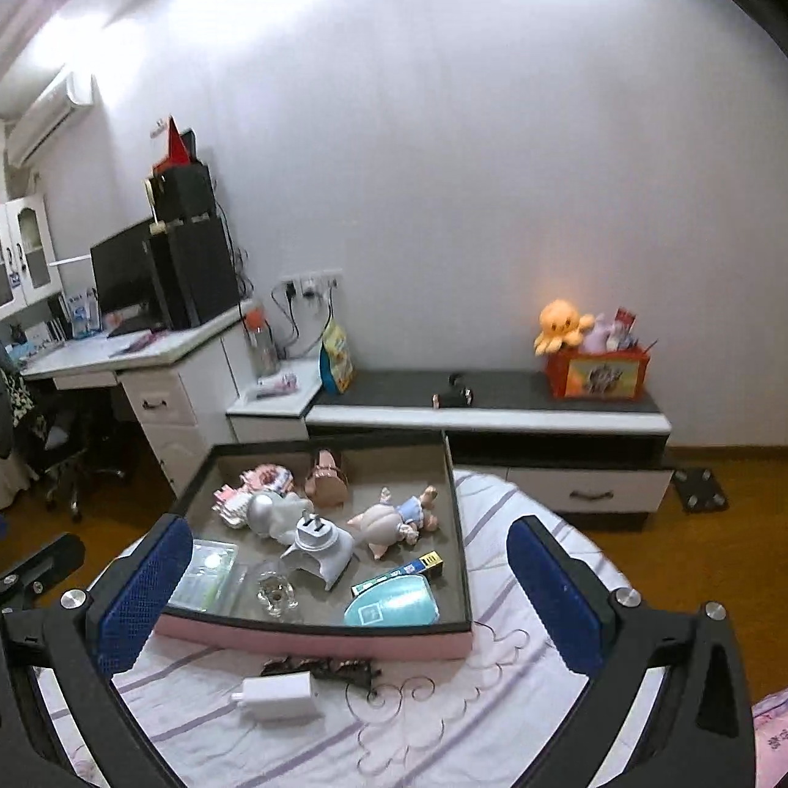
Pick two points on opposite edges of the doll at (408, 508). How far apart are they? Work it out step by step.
Physical size ≈ 8.0 cm
Opposite edges: (367, 543), (434, 487)
Apparent size = √((434 - 367)² + (543 - 487)²) = 87 px
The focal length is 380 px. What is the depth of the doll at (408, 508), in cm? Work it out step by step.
Depth = focal length · physical size / apparent size = 380 · 8.0 / 87 = 34.9 cm
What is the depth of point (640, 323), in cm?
102.4
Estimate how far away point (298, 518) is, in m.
0.344
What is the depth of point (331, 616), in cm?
28.4
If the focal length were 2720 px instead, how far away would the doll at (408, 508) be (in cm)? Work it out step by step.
Depth = focal length · physical size / apparent size = 2720 · 8.0 / 87 = 250.1 cm
